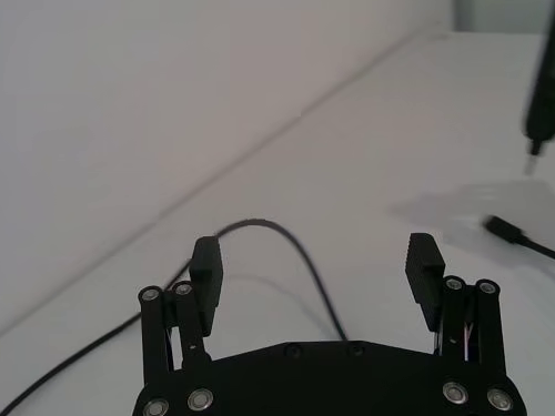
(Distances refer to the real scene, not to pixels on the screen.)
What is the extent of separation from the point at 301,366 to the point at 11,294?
0.38m

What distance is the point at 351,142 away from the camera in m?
0.53

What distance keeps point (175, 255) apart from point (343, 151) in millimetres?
226

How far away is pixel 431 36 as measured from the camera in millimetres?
786

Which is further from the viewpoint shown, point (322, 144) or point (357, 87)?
point (357, 87)

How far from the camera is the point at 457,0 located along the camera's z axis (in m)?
0.81

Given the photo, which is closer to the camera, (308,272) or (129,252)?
(308,272)

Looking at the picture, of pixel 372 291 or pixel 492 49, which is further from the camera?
pixel 492 49

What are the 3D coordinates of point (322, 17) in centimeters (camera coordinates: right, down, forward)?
(6.4, -26.9, 61.1)

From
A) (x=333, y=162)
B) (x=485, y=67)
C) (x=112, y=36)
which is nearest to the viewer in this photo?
(x=112, y=36)

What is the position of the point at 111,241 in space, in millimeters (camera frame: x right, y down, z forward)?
(-170, 34, 456)

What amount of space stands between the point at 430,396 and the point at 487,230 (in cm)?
28.8

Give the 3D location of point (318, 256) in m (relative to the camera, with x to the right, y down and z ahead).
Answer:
(0.036, 0.043, 0.382)

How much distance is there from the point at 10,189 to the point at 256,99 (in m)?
0.29

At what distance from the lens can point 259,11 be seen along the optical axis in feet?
1.73

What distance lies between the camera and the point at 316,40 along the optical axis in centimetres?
61.4

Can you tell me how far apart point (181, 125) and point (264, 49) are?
0.15 m

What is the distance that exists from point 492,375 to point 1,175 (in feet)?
1.27

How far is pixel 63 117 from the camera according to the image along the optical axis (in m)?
0.39

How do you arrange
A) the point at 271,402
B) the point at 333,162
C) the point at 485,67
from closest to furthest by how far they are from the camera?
1. the point at 271,402
2. the point at 333,162
3. the point at 485,67

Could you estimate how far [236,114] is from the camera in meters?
0.54

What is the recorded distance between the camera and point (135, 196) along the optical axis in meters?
0.46

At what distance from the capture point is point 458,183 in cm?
41.1
